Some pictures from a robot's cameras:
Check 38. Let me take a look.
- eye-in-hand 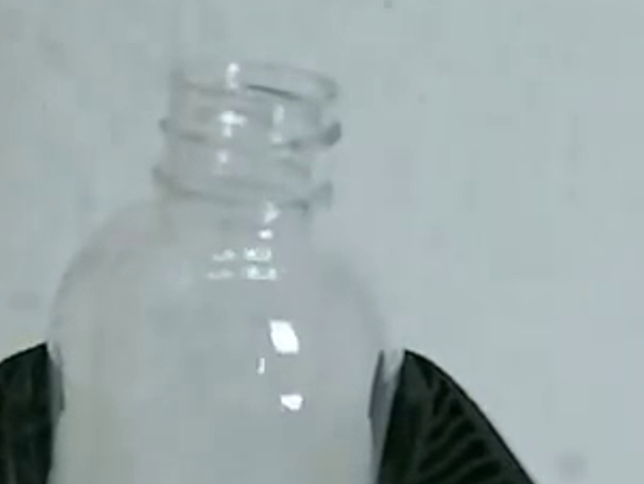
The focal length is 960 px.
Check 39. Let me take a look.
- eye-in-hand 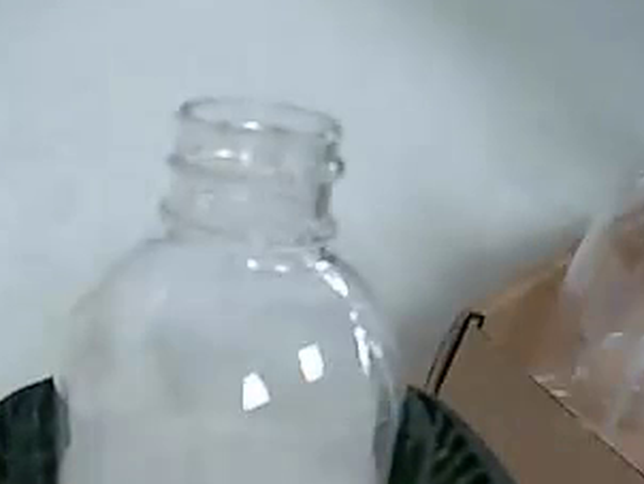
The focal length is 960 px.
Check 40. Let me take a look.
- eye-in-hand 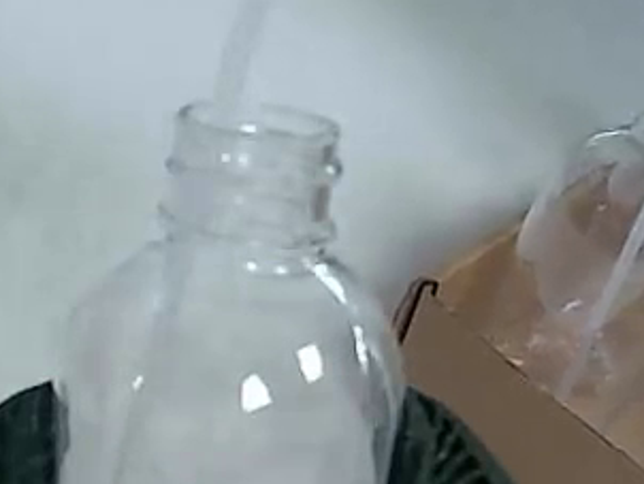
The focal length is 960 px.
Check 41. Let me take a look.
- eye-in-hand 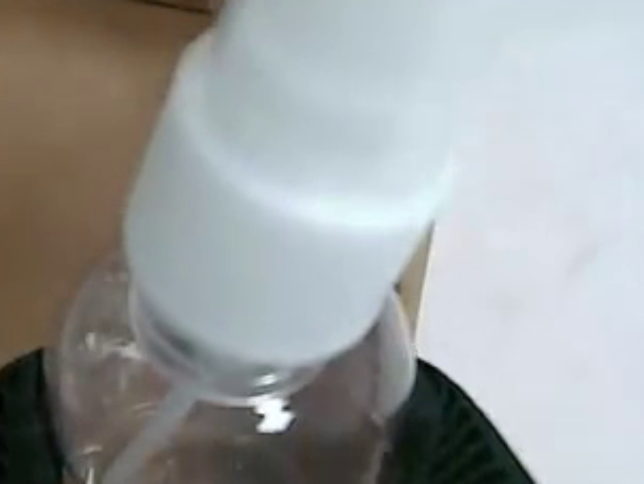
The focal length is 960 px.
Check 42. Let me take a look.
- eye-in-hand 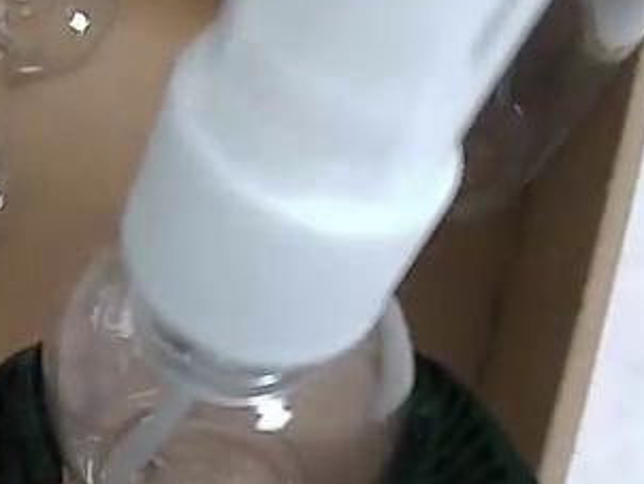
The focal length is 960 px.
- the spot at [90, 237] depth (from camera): 18.8 centimeters
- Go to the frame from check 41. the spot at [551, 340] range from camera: 22.2 centimeters
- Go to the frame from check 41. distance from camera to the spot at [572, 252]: 23.1 centimeters
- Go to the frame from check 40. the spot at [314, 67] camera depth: 42.9 centimeters
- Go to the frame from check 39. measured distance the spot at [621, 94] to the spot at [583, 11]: 7.4 centimeters
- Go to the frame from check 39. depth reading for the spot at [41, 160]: 34.9 centimeters
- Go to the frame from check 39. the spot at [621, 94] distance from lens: 47.0 centimeters
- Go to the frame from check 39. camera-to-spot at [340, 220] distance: 35.9 centimeters
